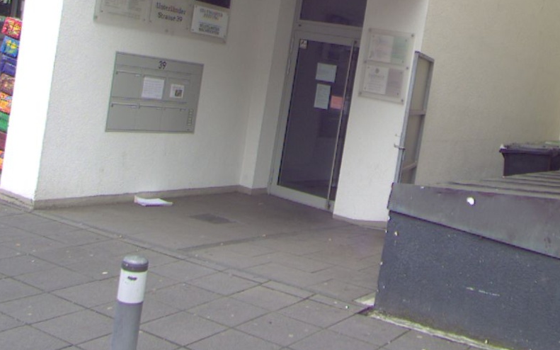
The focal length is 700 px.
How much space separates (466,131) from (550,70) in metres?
3.84

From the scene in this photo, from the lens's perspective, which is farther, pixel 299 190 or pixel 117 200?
pixel 299 190

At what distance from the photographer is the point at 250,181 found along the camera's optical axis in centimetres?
939

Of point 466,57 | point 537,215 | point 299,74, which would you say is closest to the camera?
point 537,215

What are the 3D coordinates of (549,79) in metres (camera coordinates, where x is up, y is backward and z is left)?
(1.66, -12.28, -4.91)

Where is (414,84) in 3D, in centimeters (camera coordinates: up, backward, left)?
(86, -678, -133)

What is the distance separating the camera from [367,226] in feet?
27.2

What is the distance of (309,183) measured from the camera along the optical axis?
35.7ft

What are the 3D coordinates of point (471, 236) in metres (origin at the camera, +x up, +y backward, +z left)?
(-0.37, -4.38, -1.21)

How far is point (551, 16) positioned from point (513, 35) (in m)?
1.96

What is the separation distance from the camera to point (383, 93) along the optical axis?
26.7 feet

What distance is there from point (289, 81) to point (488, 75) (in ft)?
9.57

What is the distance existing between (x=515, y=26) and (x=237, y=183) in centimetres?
479

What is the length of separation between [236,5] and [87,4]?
7.36 feet

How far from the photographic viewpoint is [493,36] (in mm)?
9569

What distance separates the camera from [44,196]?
7.05 m

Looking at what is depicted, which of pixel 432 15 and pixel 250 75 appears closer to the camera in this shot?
pixel 432 15

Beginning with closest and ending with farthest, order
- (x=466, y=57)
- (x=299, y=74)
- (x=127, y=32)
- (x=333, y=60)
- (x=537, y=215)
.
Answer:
1. (x=537, y=215)
2. (x=127, y=32)
3. (x=466, y=57)
4. (x=299, y=74)
5. (x=333, y=60)

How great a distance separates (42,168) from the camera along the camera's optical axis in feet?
22.8

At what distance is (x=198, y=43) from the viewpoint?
8261mm

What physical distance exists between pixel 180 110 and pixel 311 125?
5.05 m

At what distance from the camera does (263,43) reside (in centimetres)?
914
